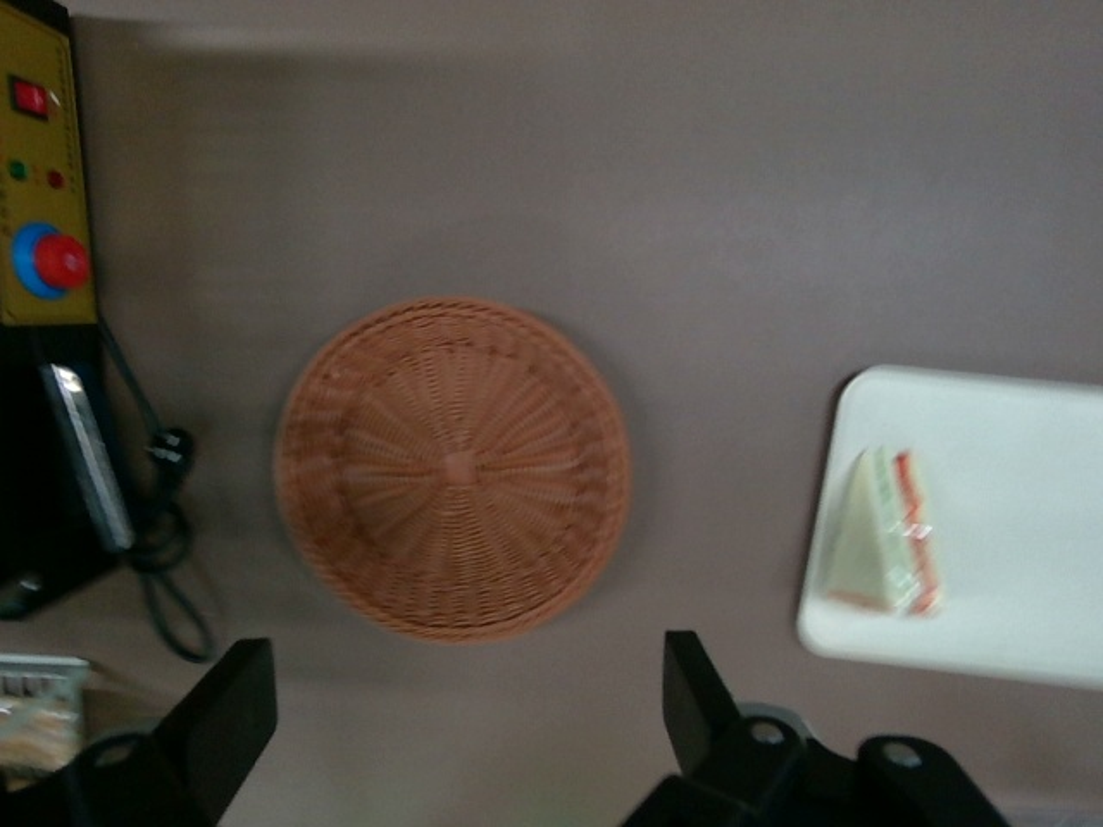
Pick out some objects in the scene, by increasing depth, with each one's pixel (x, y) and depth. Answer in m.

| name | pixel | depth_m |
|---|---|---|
| yellow and black machine | [69, 509] | 0.547 |
| white tray | [1014, 469] | 0.586 |
| brown wicker basket | [454, 469] | 0.593 |
| wrapped sandwich | [883, 552] | 0.595 |
| clear plastic food package | [40, 696] | 0.651 |

